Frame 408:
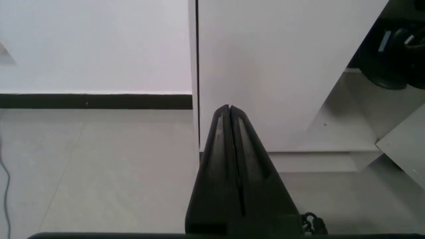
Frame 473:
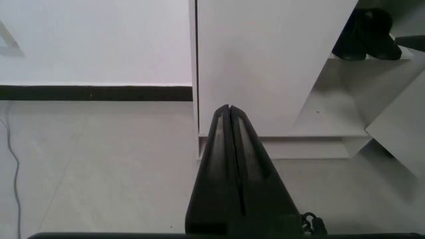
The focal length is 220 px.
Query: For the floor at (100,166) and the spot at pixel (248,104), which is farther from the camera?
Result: The floor at (100,166) is deeper.
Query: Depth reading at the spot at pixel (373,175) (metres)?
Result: 0.723 meters from the camera.
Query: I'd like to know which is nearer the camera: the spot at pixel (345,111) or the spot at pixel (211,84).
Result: the spot at pixel (211,84)
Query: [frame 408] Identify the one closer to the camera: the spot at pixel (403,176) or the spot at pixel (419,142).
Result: The closer one is the spot at pixel (419,142).
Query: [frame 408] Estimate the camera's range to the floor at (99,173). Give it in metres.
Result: Estimated at 0.668 meters.
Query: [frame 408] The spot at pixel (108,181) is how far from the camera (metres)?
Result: Looks like 0.654 meters.
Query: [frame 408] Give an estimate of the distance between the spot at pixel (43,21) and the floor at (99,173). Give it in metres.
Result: roughly 0.450 meters
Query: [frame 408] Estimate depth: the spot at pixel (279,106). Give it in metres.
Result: The spot at pixel (279,106) sits about 0.436 meters away.
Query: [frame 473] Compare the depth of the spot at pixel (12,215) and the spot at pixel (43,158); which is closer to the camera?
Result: Going with the spot at pixel (12,215).
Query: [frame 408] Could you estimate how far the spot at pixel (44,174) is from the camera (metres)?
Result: Approximately 0.658 meters.
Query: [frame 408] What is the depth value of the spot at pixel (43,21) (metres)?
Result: It's roughly 0.569 meters from the lens.
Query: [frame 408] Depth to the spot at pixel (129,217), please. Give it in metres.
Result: It's 0.597 meters away.
